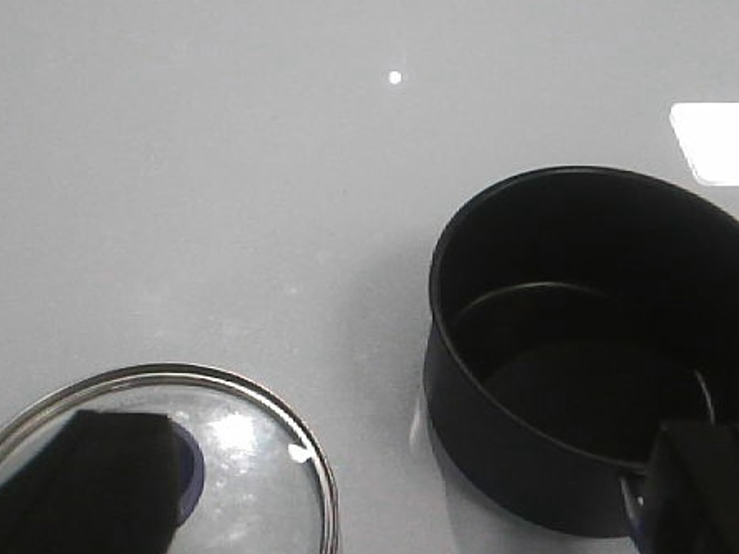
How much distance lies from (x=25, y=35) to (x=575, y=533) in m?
0.506

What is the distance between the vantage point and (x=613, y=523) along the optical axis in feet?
1.167

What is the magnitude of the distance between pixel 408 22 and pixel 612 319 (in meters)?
0.314

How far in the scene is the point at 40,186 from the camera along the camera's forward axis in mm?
508

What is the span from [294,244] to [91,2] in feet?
0.952

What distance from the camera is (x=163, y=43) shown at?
608 millimetres

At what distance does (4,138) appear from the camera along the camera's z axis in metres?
0.534

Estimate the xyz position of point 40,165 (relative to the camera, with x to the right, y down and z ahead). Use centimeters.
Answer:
(-20.4, -7.0, 52.1)

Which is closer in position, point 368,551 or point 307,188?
point 368,551

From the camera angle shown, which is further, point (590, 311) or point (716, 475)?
point (590, 311)

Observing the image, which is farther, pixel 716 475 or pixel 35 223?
pixel 35 223

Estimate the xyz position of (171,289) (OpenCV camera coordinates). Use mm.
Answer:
(-111, 7, 463)

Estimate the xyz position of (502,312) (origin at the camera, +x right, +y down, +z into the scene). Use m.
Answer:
(0.075, 0.020, 0.455)

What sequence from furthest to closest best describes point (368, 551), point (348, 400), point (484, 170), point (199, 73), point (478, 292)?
point (199, 73)
point (484, 170)
point (478, 292)
point (348, 400)
point (368, 551)

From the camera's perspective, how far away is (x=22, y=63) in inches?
22.96

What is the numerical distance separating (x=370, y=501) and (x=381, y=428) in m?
0.040

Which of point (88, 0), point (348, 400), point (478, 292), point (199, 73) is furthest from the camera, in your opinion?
point (88, 0)

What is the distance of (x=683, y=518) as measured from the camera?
0.095 meters

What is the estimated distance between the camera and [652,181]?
0.400 m

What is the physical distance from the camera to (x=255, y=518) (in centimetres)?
37.9

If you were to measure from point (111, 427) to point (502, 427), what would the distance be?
0.802 ft

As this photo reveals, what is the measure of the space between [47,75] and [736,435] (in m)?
0.569

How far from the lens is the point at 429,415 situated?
417 mm
